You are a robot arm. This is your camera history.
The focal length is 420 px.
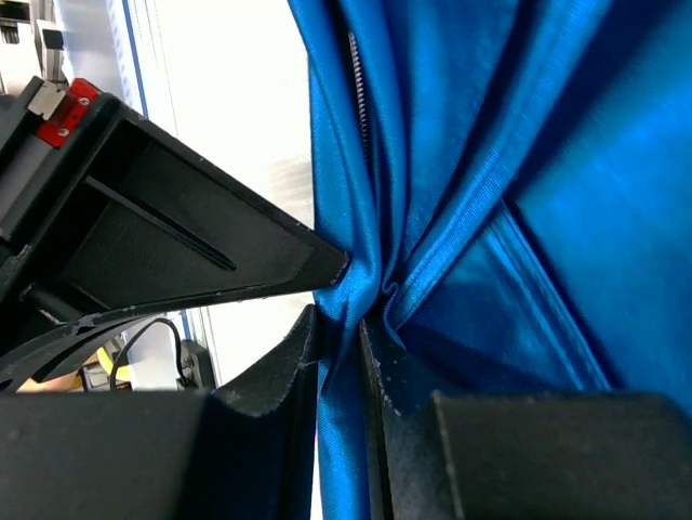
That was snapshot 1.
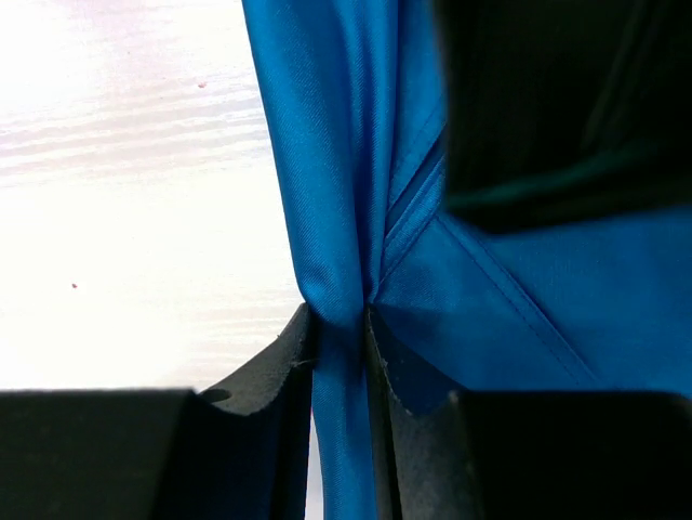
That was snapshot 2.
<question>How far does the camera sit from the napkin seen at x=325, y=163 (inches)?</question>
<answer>Approximately 5.1 in.</answer>
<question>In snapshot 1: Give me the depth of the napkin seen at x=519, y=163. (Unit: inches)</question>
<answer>Maybe 3.8 in.</answer>
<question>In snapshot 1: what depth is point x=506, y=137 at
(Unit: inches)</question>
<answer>Approximately 3.9 in.</answer>
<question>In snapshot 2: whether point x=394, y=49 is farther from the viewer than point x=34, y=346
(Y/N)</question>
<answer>N</answer>
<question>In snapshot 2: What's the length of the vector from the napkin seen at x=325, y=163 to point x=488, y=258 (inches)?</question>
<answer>Around 2.5 in, point to point.</answer>
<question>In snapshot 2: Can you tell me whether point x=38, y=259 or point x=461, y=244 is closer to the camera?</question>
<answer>Point x=461, y=244 is in front.</answer>
